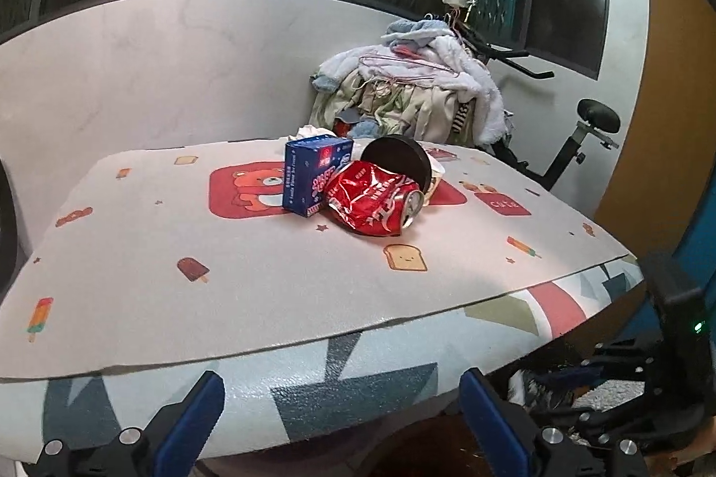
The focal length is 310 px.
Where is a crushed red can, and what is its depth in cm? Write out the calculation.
Location: (376, 201)
Endpoints: (327, 184), (414, 216)
Size in the image = √((414 − 327)² + (216 − 184)²) = 93 px
Actual size ≈ 10.1 cm
Depth = focal length × actual size / size in the image = 310 × 10.1 / 93 = 33.7 cm
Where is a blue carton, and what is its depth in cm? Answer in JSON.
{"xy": [311, 158], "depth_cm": 29.8}
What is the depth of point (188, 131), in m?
0.99
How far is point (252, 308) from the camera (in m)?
0.23
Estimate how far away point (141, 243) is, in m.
0.28
